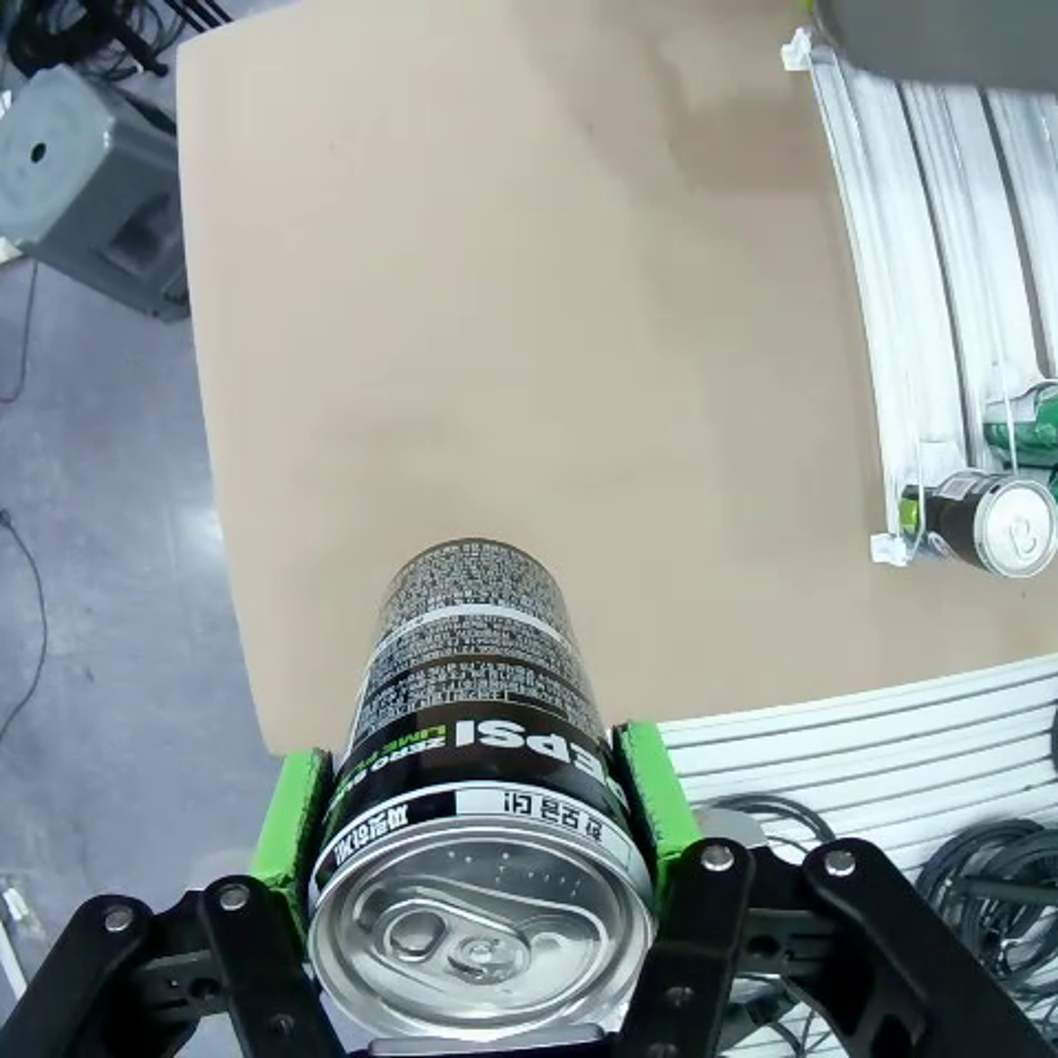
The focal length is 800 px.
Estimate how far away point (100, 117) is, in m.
0.994
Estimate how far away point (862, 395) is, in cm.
51.1
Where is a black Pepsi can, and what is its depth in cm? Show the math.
Position in the image: (463, 706)
Edges: (326, 807), (610, 772)
Size in the image = √((610 − 326)² + (807 − 772)²) = 286 px
Real size ≈ 4.8 cm
Distance from the camera = focal length × real size ÷ size in the image = 800 × 4.8 ÷ 286 = 13.4 cm
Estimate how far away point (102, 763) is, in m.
1.646
